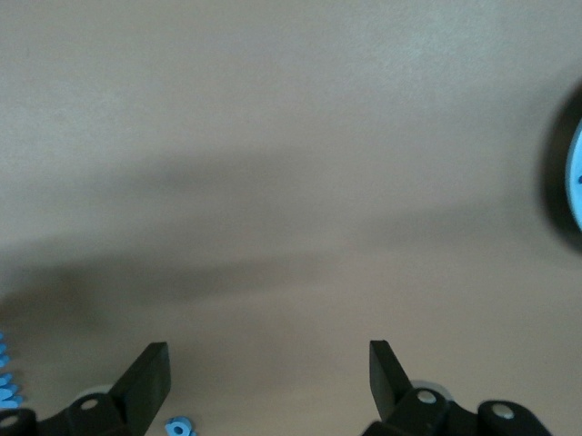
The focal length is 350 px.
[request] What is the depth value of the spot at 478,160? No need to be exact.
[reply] 30 centimetres
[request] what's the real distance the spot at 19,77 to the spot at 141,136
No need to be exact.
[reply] 10 centimetres
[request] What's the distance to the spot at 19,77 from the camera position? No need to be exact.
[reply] 28 centimetres
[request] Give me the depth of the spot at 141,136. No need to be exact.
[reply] 29 centimetres
